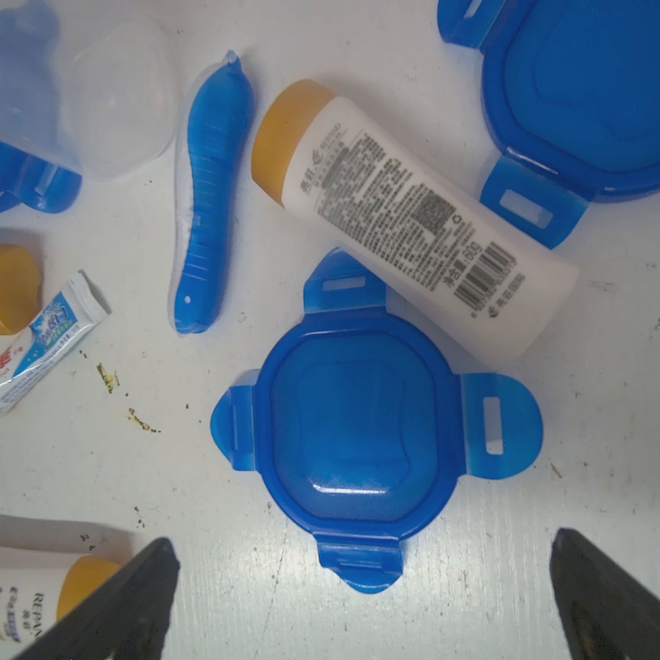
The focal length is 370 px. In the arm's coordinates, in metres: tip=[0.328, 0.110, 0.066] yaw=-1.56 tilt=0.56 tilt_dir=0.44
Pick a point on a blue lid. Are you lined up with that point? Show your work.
Blue lid: pixel (356, 422)
Where the gripper would land: (372, 496)
Error right in the picture ≈ -0.006 m
Error up in the picture ≈ 0.025 m
Picture right, in the arm's axes = (cos(yaw), sin(yaw)) = (cos(-1.56), sin(-1.56)) = (0.011, -1.000)
Picture up, in the arm's axes = (-sin(yaw), cos(yaw)) = (1.000, 0.011)
Move = error right · picture right + error up · picture up = -0.006 · (0.011, -1.000) + 0.025 · (1.000, 0.011) = (0.025, 0.006) m
Goal = tip + move = (0.328, 0.110) + (0.025, 0.006) = (0.353, 0.116) m
Distance to move = √(0.025² + 0.006²) = 0.026 m
Lined up (within 0.02 m)? 0.026 ≥ 0.02, so no
